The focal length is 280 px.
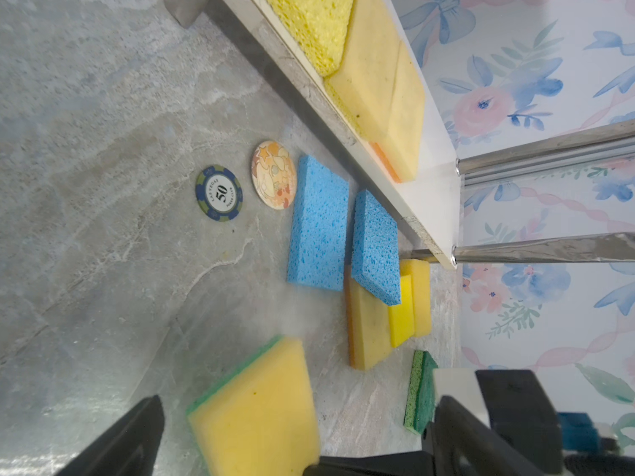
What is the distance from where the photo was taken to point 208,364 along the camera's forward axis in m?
0.20

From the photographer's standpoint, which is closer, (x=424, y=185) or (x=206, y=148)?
(x=206, y=148)

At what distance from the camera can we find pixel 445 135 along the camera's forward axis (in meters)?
0.49

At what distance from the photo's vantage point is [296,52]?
0.651 feet

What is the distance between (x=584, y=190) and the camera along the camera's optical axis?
2.522 feet

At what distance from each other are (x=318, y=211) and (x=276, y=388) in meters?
0.17

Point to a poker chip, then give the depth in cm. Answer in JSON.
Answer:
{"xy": [219, 193], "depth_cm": 21.2}

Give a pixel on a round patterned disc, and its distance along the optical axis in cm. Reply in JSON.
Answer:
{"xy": [273, 173], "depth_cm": 25.2}

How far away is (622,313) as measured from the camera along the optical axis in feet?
2.11

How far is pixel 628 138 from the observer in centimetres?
41.6

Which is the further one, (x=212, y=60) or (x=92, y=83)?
(x=212, y=60)

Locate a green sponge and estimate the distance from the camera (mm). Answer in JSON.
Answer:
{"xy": [418, 392], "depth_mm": 452}

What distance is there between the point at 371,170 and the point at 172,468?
27.7cm

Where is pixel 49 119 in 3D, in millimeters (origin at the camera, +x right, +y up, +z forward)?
(-139, 57, 140)

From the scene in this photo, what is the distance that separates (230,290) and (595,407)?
0.80 metres

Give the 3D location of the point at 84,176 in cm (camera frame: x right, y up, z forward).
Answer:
(-12.9, 3.2, 14.9)

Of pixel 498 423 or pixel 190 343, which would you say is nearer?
pixel 498 423

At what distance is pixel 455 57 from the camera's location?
617mm

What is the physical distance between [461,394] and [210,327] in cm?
16.0

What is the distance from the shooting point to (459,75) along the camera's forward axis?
65.0cm
